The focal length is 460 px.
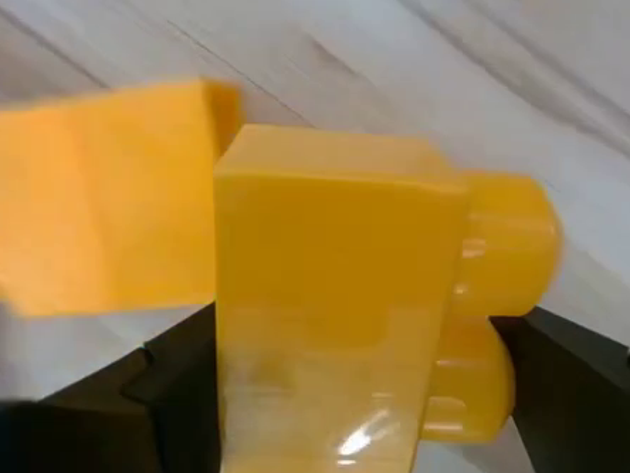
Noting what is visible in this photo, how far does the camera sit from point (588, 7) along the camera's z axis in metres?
0.130

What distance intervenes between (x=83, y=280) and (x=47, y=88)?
0.233ft

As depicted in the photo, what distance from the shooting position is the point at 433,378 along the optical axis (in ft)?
0.279

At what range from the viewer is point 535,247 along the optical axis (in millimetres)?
79

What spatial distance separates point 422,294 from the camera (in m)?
0.073

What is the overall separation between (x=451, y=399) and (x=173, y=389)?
0.051 m

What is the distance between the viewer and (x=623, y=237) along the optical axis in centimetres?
14.6

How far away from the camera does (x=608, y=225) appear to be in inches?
5.73

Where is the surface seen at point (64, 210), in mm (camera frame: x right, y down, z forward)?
(-74, -8, 137)

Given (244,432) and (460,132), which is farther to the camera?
(460,132)

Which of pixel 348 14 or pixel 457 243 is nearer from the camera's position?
pixel 457 243

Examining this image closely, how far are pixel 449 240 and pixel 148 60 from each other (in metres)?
0.128

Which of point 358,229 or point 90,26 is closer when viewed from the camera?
point 358,229

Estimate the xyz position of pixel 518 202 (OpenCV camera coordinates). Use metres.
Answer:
(0.037, -0.006, 0.083)

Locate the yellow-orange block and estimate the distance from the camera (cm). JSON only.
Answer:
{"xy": [327, 301], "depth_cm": 7.3}

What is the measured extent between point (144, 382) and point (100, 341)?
0.456 ft

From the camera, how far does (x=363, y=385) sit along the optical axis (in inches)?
3.13

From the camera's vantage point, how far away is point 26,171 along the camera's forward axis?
136mm
